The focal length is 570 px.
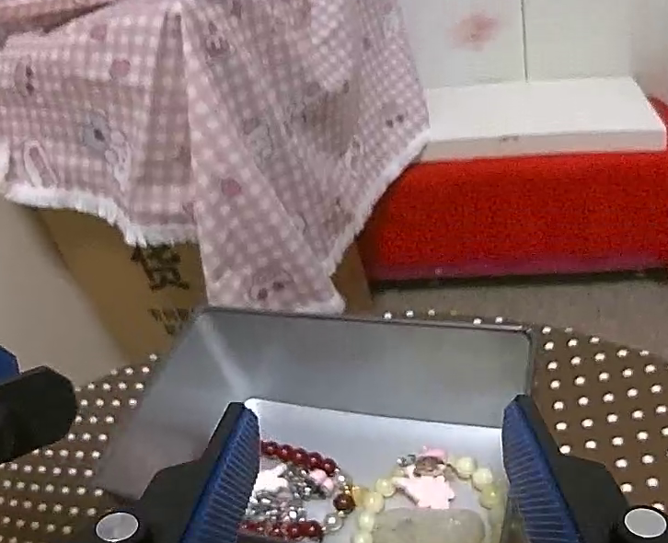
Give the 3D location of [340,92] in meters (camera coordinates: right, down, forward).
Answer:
(0.009, -0.296, 0.911)

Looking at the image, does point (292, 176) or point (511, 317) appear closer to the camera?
point (292, 176)

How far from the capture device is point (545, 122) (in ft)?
3.56

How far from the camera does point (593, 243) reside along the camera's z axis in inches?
44.47

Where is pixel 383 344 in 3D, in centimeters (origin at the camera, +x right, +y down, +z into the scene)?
(1.9, 2.8, 21.7)

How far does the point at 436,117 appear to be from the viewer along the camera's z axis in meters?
1.20

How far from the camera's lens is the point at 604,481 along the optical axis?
83mm

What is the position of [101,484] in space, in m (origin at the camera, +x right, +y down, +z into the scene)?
(-0.083, 0.074, 0.179)

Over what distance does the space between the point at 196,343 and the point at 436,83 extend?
4.092ft

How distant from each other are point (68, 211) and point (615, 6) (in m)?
1.22

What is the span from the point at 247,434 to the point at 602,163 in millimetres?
1076

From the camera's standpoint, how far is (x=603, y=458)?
0.21 m

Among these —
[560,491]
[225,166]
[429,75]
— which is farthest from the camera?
[429,75]

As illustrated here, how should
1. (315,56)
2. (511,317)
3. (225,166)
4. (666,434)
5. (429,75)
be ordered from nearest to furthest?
(666,434), (225,166), (315,56), (511,317), (429,75)

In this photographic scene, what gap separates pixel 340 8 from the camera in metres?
0.93

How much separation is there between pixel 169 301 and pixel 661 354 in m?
0.97

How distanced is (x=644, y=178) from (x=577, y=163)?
0.480ft

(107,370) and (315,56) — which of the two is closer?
(315,56)

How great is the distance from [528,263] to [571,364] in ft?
3.29

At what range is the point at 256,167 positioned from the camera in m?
0.69

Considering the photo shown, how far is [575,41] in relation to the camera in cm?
118.7

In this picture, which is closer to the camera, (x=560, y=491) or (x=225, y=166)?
(x=560, y=491)

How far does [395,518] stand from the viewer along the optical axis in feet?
0.68
